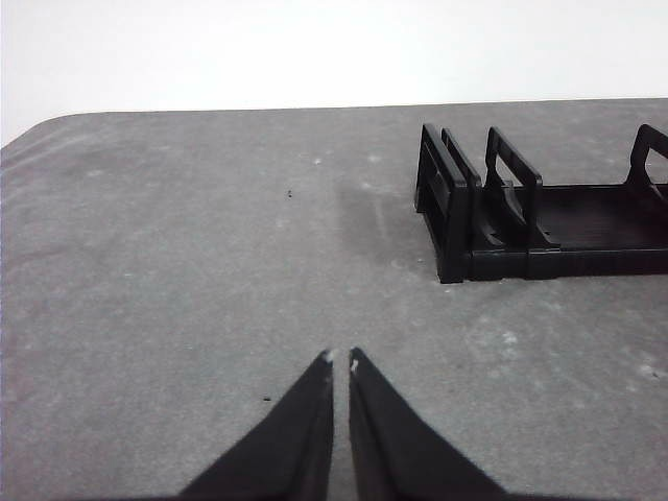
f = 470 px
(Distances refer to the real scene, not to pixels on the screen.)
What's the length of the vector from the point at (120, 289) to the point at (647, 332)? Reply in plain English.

Going straight from the point at (120, 289) to the point at (647, 332) covers 35.4 cm.

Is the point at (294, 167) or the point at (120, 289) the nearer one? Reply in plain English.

Of the point at (294, 167) and the point at (120, 289), the shallower in depth is the point at (120, 289).

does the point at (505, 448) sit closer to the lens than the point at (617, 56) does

Yes.

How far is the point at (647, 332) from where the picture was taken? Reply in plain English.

Looking through the camera, the point at (647, 332) is about 29.8 cm away.

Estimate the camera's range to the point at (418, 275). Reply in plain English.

In camera coordinates, the point at (418, 275) has a depth of 35.1 cm.

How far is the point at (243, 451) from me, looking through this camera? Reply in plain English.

The camera is separated from the point at (243, 451) by 7.8 cm.

